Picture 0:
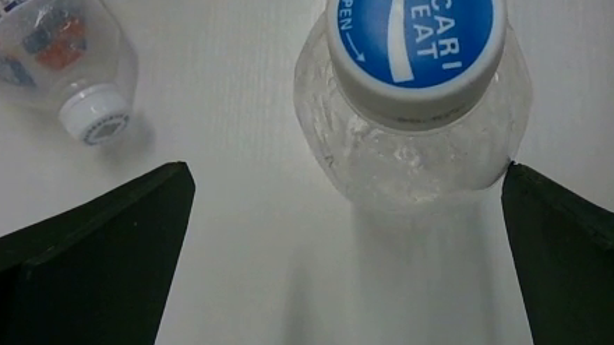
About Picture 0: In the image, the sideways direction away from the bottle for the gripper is right.
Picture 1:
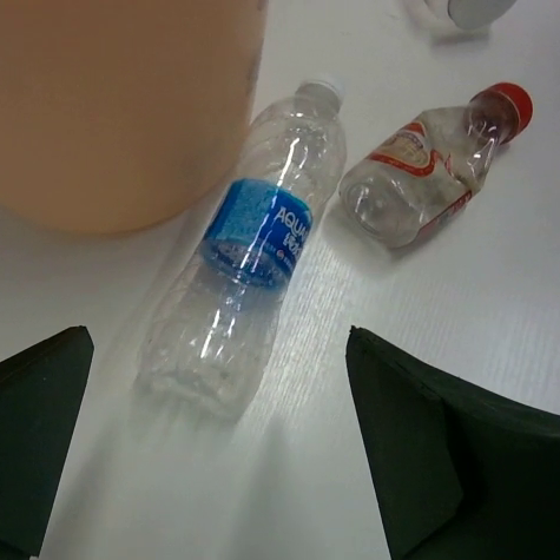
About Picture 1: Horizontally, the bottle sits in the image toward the right.
